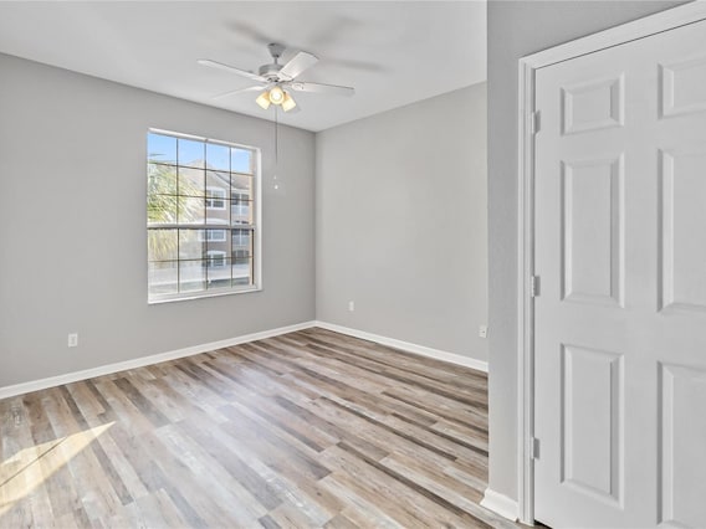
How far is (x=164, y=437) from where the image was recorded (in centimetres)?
261

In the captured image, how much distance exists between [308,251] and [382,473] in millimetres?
3830

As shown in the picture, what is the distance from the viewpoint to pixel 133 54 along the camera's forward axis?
3.22 meters

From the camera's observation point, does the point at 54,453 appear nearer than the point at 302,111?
Yes

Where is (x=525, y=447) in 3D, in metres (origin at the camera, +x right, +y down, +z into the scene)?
(0.79, 0.84, 1.81)

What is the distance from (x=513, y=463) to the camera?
6.09 ft

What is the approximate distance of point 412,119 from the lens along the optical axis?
4433 mm

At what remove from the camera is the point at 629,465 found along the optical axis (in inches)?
61.0

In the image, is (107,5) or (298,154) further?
(298,154)

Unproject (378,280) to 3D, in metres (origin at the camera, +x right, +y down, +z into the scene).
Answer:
(0.32, 0.19, 4.92)

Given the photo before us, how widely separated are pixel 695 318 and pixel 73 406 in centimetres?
392

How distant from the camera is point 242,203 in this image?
5.05 meters

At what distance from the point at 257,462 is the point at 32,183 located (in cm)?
306

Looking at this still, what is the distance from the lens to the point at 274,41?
300 cm

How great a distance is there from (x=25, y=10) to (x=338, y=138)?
11.0 ft

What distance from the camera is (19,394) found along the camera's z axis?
3332 millimetres

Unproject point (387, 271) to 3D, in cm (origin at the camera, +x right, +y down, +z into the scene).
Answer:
(42, 8, 482)

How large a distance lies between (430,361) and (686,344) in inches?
114

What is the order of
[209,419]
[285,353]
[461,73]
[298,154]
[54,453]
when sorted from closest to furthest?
[54,453] < [209,419] < [461,73] < [285,353] < [298,154]

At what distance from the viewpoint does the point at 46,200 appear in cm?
347

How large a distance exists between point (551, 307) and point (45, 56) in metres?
4.21

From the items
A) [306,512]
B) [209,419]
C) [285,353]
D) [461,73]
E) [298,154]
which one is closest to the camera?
[306,512]

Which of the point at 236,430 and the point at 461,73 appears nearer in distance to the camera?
the point at 236,430
